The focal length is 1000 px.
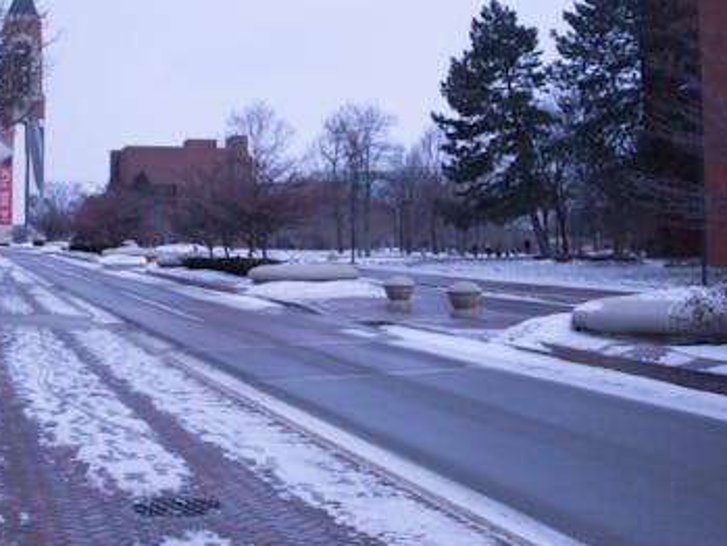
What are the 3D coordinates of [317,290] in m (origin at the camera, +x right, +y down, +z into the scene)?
(-1.35, 0.48, 28.54)

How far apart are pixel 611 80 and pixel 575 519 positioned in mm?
51441

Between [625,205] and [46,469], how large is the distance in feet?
144

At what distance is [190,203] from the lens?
144 feet

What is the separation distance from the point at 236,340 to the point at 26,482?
1004 cm

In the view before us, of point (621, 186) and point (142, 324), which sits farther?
point (621, 186)

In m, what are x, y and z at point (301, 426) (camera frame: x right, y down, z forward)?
(-0.60, 1.40, 9.42)

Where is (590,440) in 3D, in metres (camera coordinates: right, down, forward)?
(1.93, 1.43, 9.18)

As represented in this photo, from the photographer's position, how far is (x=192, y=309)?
24.2m

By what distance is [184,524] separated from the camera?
20.2 feet

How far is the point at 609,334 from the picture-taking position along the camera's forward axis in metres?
16.2

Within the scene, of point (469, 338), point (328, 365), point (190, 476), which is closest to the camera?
point (190, 476)

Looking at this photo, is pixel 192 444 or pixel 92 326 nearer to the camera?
pixel 192 444

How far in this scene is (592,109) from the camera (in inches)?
2174

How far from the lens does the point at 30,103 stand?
1494cm

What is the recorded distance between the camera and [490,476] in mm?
7800

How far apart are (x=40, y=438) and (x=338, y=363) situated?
615cm

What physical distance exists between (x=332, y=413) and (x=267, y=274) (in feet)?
68.3

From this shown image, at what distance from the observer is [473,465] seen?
26.7 feet

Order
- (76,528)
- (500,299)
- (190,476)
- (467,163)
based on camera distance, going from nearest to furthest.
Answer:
1. (76,528)
2. (190,476)
3. (500,299)
4. (467,163)

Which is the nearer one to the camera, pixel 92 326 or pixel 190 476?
pixel 190 476

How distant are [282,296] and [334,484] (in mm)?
19776

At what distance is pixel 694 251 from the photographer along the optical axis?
52.0 meters
